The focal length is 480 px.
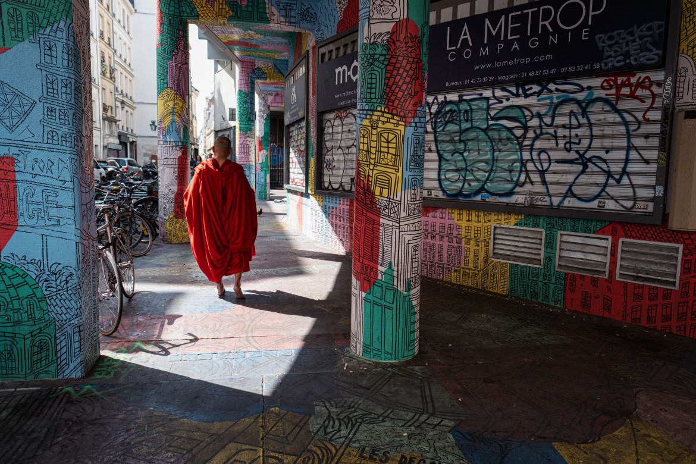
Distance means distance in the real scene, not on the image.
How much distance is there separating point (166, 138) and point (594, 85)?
7958 millimetres

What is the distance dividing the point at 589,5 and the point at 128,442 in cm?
593

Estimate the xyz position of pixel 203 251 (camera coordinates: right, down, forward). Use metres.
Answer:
(-1.79, 0.24, 5.89)

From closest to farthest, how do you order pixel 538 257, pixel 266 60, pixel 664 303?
pixel 664 303
pixel 538 257
pixel 266 60

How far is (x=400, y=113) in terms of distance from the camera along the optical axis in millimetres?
3869

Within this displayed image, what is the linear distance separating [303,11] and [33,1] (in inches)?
291

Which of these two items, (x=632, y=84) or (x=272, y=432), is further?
(x=632, y=84)

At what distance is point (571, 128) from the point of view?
548 cm

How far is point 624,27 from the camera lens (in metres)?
4.97

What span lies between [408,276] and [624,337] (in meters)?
2.43

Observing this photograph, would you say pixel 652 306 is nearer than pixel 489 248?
Yes

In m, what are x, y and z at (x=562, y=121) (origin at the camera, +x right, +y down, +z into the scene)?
(2.50, -1.29, 5.54)

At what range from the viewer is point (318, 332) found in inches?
187

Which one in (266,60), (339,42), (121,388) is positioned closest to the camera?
(121,388)

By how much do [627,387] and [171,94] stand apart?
30.8 ft

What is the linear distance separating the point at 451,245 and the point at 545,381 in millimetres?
3243

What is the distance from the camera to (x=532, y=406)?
10.8 feet

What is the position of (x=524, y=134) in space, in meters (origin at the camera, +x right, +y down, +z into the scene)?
(2.19, -1.20, 5.88)

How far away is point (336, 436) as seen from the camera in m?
2.89

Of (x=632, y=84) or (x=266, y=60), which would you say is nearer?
(x=632, y=84)

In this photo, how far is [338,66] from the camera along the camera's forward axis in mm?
8875

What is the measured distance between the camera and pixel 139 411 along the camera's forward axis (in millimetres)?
3133

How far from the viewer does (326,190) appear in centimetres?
979
